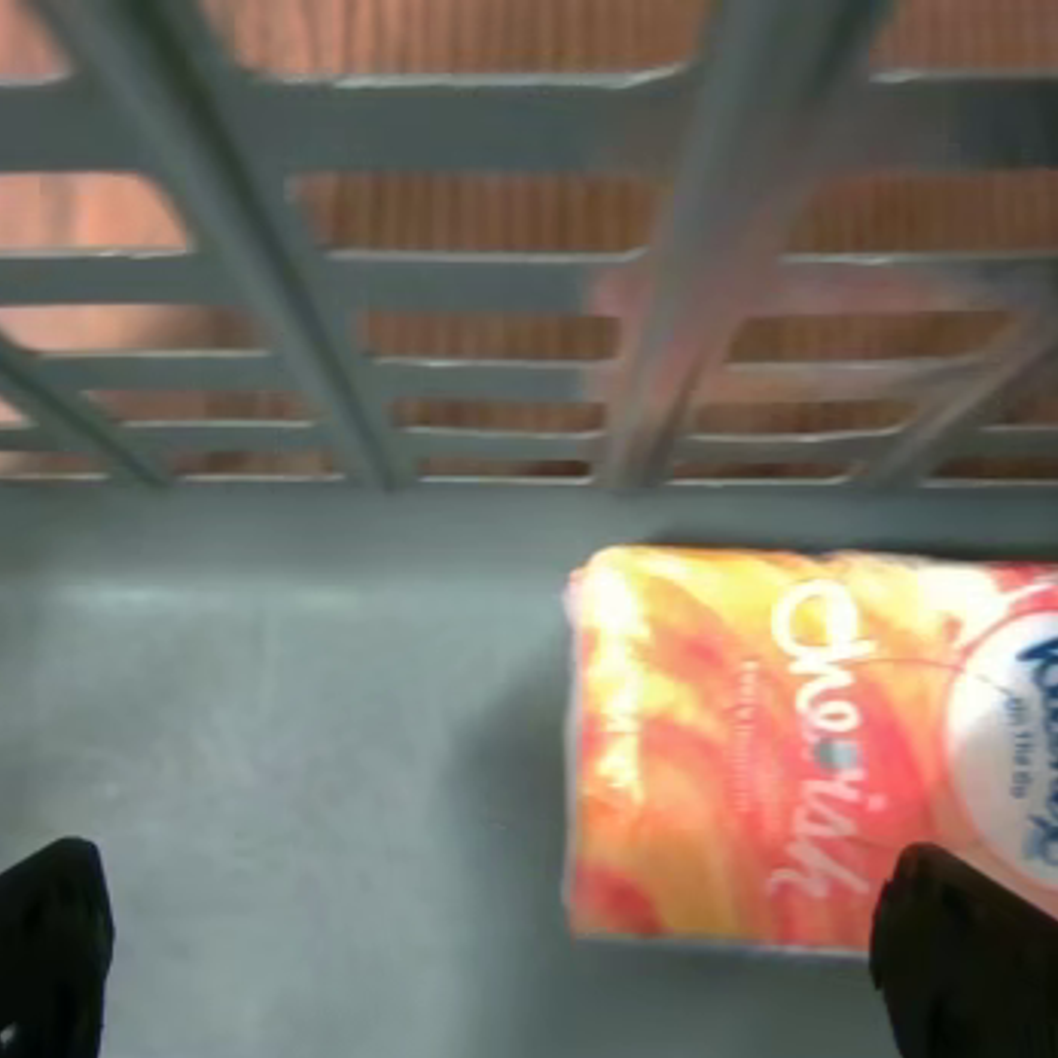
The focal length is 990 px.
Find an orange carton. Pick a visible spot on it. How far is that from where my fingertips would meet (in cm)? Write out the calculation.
Where the fingertips would meet: pixel (475, 901), depth ~ 9.5 cm
Orange carton: pixel (839, 705), depth ~ 12.6 cm
Ahead = object depth - fingertip depth = 12.6 - 9.5 = 3.1 cm
Right of the fingertips ~ 4.6 cm
Down from the fingertips ~ -1.4 cm
Distance = sqrt(ahead**2 + right**2 + down**2) = sqrt(3.1**2 + 4.6**2 + (-1.4)**2) = 5.7 cm
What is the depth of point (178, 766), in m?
0.16
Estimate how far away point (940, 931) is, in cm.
8.3
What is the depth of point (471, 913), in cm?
15.6
